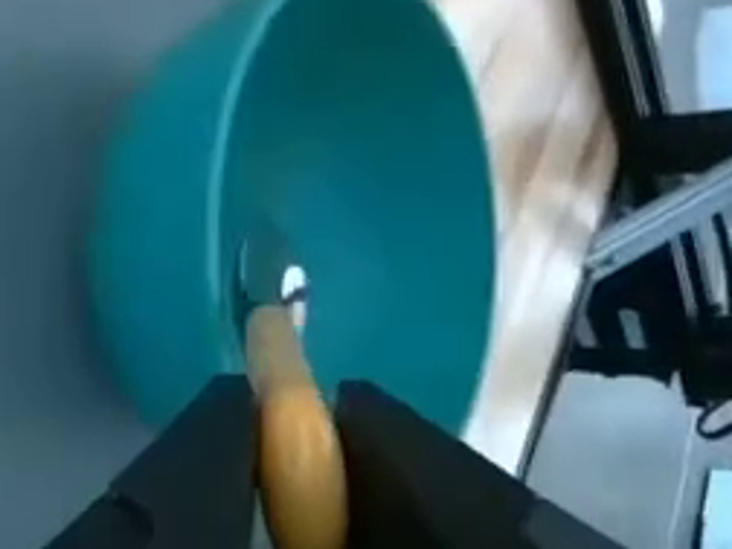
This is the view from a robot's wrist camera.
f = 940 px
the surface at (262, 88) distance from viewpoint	11.2 inches
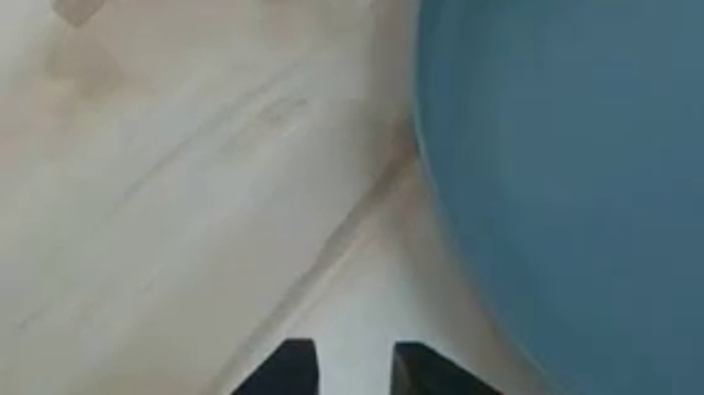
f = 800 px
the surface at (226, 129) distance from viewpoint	10.1 inches
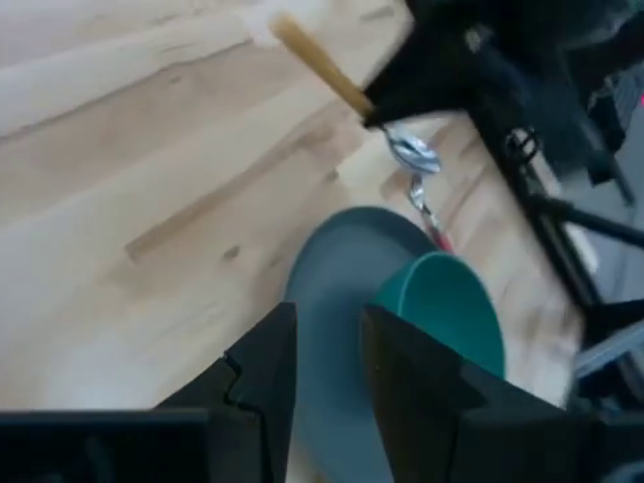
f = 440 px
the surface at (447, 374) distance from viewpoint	2.7 inches
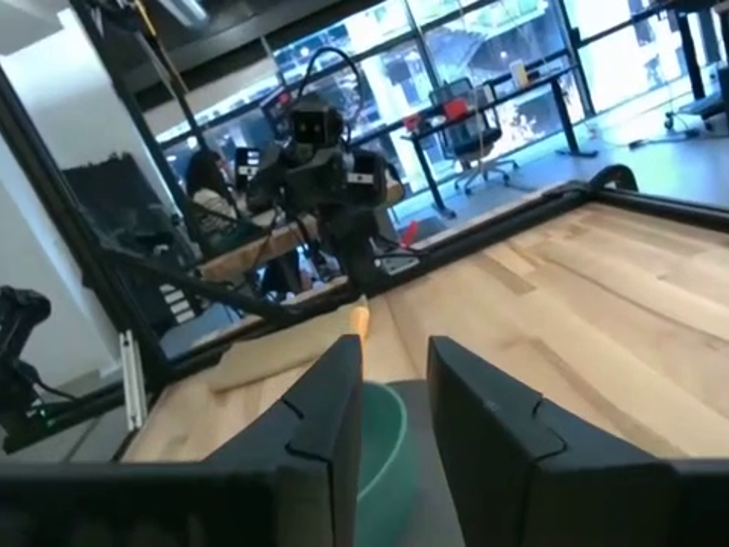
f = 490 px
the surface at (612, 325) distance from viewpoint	17.5 inches
